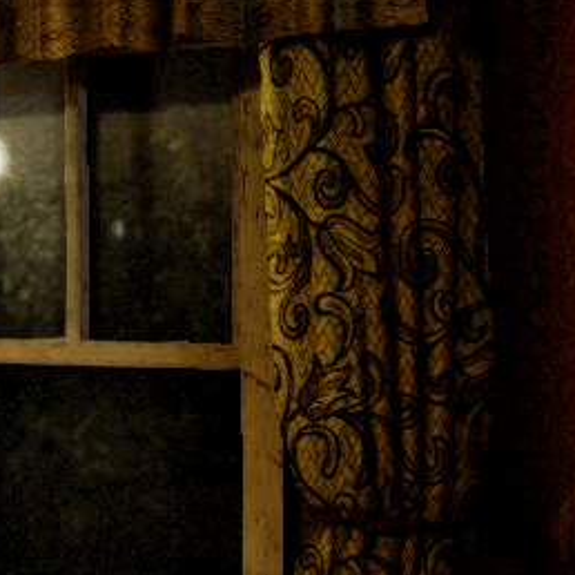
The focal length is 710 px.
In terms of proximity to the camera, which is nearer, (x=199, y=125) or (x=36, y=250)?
(x=199, y=125)

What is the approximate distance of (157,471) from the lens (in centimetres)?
170

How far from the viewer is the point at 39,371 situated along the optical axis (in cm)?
179

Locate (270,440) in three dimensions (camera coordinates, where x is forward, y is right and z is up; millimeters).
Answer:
(1523, -31, -329)

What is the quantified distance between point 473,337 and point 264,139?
1.82 ft

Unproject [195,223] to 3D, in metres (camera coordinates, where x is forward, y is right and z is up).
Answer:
(1.66, -0.21, 0.14)

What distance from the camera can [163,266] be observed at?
5.54 ft

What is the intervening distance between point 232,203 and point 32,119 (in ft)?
1.88

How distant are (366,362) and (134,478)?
709mm

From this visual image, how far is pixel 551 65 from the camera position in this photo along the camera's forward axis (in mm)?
1370

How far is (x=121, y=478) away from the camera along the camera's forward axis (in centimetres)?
173

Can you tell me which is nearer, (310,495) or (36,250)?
(310,495)

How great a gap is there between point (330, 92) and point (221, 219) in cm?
44

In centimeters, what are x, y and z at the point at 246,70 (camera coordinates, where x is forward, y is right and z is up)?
(156, -8, 46)

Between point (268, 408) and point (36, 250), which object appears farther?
point (36, 250)

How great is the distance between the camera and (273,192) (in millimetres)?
1396

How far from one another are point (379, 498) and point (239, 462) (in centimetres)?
40

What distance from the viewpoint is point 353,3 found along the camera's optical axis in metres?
1.26

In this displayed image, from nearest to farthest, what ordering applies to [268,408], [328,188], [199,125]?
[328,188] < [268,408] < [199,125]

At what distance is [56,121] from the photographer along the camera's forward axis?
177 cm

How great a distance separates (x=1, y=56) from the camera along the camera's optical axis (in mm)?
1518

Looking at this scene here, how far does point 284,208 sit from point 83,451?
822 millimetres

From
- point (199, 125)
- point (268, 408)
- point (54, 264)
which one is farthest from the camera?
point (54, 264)
